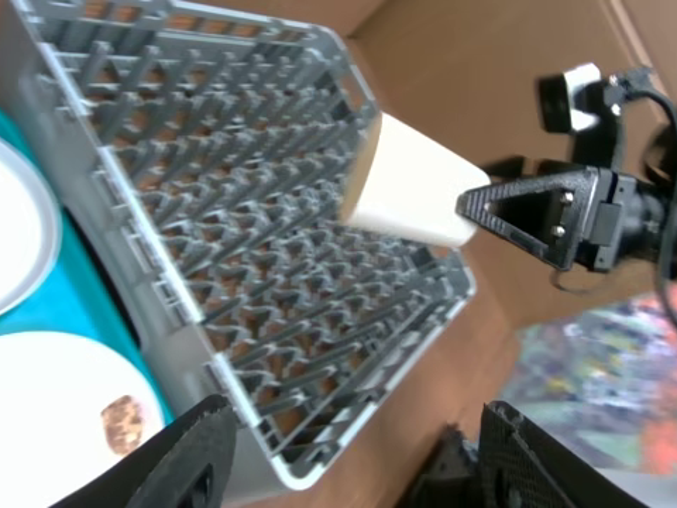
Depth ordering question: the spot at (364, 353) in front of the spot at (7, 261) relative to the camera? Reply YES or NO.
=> NO
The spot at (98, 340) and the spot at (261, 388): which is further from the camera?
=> I think the spot at (261, 388).
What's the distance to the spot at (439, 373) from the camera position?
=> It's about 75.2 centimeters away.
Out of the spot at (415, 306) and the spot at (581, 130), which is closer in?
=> Pretty sure it's the spot at (581, 130).
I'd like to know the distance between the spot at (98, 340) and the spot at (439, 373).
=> About 52.5 centimeters.
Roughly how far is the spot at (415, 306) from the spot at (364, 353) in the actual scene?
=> I'd say 15.5 centimeters.
